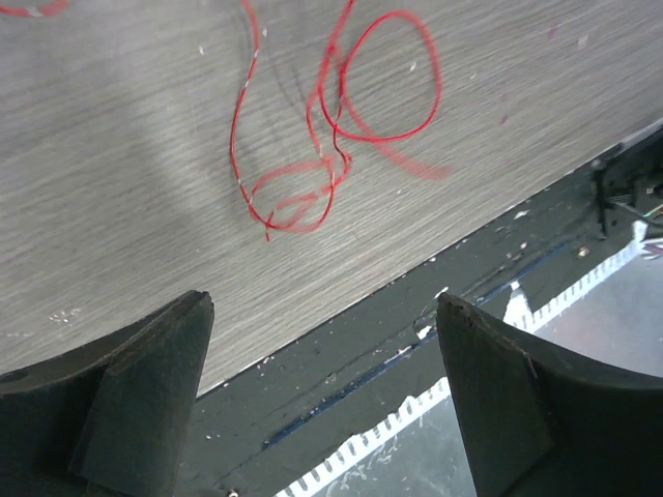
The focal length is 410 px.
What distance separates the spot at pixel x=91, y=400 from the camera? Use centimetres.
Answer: 7 cm
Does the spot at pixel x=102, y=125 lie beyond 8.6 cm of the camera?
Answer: yes
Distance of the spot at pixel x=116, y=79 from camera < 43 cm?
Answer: yes
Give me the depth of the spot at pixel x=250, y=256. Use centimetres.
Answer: 24 cm
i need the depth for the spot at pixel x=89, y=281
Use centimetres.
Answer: 20 cm
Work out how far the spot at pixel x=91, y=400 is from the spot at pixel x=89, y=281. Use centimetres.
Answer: 15 cm
